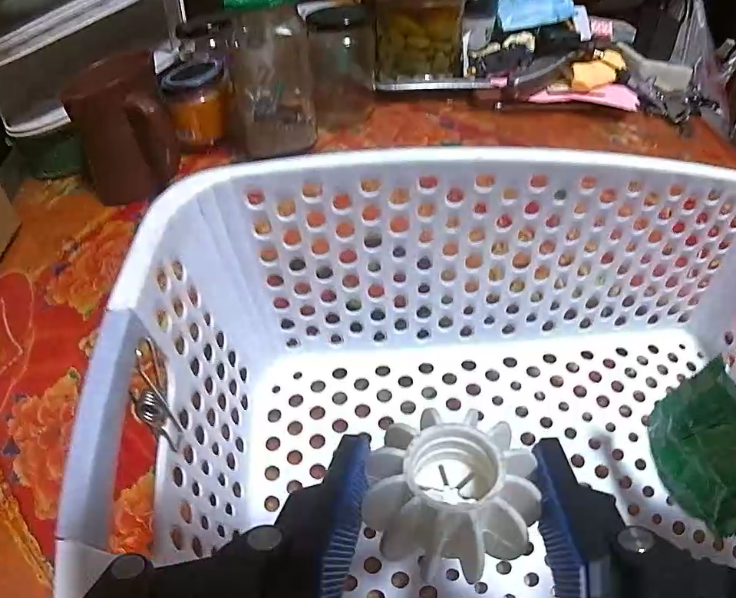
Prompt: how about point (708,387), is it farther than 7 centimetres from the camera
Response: Yep.

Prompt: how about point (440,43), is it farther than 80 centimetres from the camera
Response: Nope.

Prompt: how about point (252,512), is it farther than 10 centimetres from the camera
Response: Yep.

